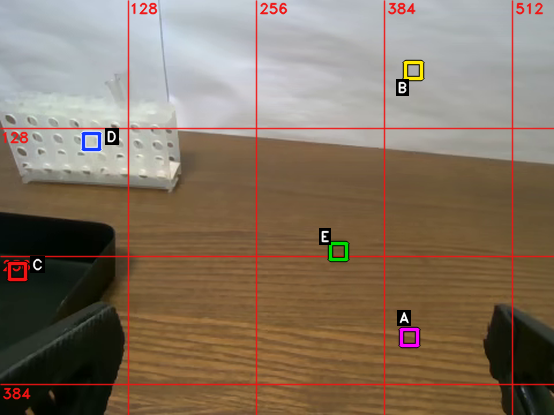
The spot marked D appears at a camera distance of 44.5 centimeters.
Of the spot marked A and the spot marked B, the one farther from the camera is the spot marked B.
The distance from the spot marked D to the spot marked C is 16.6 centimeters.
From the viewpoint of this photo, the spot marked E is 39.2 centimeters away.
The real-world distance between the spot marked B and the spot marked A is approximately 40.9 centimeters.
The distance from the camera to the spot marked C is 34.6 centimeters.
